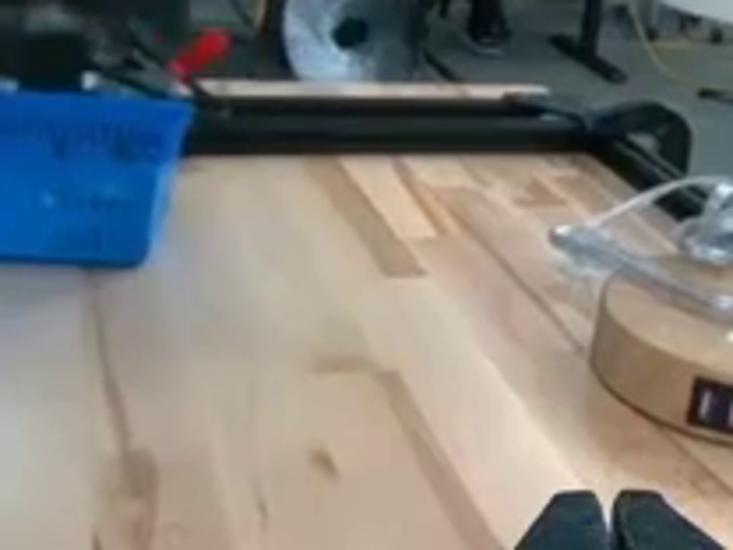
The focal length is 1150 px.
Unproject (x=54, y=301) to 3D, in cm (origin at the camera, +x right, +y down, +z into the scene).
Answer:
(-13.9, 1.3, 54.3)

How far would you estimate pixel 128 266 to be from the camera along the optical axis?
1.912 feet

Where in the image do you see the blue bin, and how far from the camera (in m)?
(75, 181), 0.555 m

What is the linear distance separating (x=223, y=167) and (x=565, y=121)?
24.8 cm

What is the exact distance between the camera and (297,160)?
0.756m

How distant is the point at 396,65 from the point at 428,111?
2.706m

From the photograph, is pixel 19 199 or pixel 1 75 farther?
pixel 19 199

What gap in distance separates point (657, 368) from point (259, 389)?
0.538 feet

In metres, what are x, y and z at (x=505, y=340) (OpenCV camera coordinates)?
(0.066, 0.031, 0.531)

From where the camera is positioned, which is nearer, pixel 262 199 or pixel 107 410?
pixel 107 410

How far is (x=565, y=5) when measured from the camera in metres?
4.654

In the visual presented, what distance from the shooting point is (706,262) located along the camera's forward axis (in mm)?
531

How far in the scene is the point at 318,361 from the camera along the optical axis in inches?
19.84

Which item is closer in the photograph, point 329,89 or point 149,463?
point 149,463

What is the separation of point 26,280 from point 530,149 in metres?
0.379

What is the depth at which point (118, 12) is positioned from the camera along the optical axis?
1.357 feet

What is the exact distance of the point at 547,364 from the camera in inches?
20.09

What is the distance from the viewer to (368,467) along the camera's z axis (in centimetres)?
42.7
